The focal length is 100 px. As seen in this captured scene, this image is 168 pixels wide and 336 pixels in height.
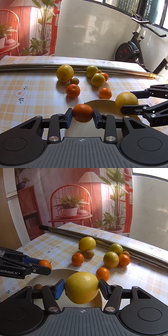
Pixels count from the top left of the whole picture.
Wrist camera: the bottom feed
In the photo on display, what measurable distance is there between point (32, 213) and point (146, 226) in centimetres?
141.5

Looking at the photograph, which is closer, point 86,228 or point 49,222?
point 86,228

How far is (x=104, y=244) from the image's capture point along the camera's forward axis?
0.363 metres

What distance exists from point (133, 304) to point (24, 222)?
1.136m

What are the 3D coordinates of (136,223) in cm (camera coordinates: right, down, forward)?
(72.8, -41.0, 116.3)

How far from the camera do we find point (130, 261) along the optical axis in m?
0.291

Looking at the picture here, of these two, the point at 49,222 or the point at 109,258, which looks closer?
the point at 109,258

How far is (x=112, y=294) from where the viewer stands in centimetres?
7.6

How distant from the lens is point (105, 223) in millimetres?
1040

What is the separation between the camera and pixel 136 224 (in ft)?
3.832

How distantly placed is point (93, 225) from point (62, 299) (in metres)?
0.948

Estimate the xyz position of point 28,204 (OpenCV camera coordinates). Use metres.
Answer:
(-0.559, -0.500, 0.788)

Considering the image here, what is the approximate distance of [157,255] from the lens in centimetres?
30.3

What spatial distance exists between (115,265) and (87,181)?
0.882 m

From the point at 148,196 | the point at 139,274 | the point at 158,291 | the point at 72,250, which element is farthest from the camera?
the point at 148,196

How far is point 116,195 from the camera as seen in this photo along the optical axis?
86.3cm

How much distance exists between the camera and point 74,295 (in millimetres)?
121

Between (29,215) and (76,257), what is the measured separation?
89.4cm

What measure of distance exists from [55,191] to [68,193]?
131 mm

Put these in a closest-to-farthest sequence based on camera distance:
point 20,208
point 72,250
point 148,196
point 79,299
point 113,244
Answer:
point 79,299, point 113,244, point 72,250, point 20,208, point 148,196

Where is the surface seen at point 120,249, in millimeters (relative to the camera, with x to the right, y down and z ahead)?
(113, -9, 289)

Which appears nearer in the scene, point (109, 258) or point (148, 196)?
point (109, 258)

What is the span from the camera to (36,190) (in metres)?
0.726
